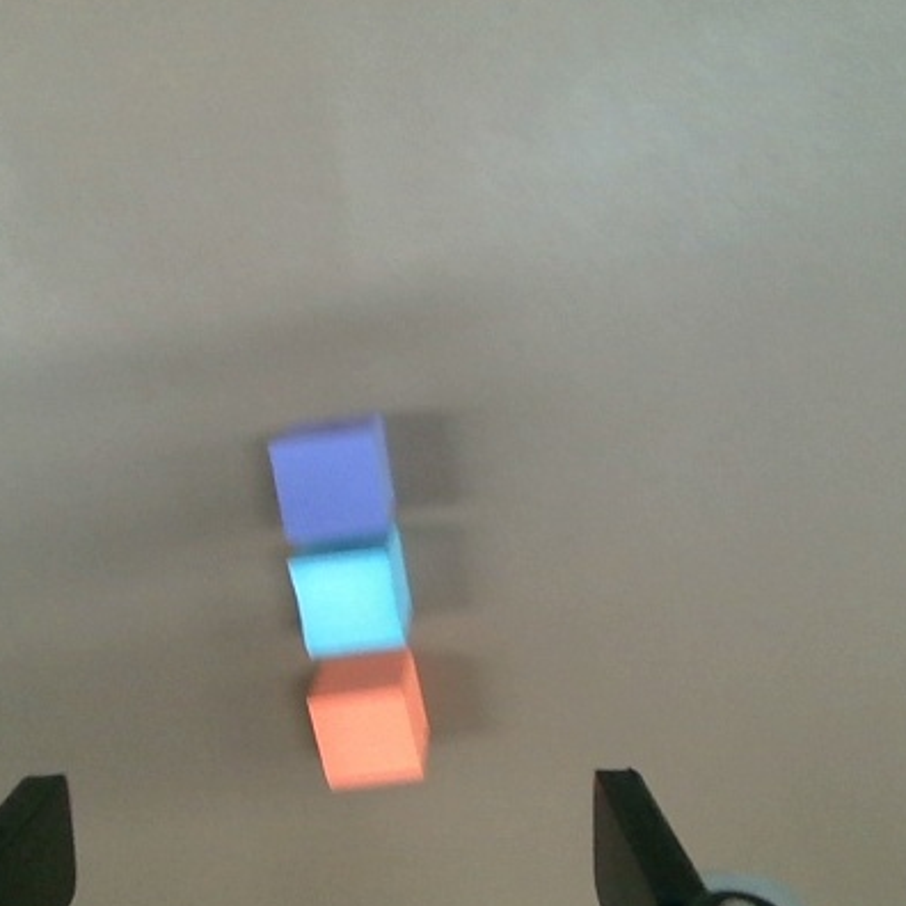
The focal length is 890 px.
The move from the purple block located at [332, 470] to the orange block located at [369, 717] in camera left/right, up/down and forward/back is 2.0 centimetres right, 15.5 centimetres down and 3.9 centimetres forward.
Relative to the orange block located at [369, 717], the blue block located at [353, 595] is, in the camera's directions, 1.0 centimetres left, 7.7 centimetres up and 0.6 centimetres back.
